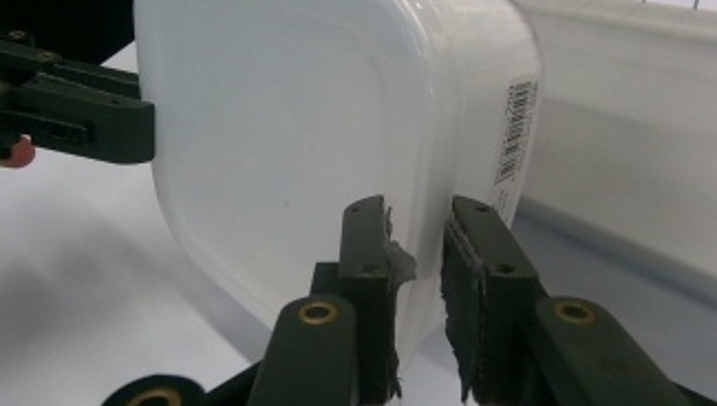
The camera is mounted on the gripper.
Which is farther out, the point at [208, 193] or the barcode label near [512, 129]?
The point at [208, 193].
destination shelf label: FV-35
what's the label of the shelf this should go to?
it should go to shelf FV-35.
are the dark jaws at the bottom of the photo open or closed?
they're open, with a gap between them.
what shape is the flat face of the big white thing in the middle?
it looks like a square or rectangle with rounded corners.
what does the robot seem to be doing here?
handling a white plastic container
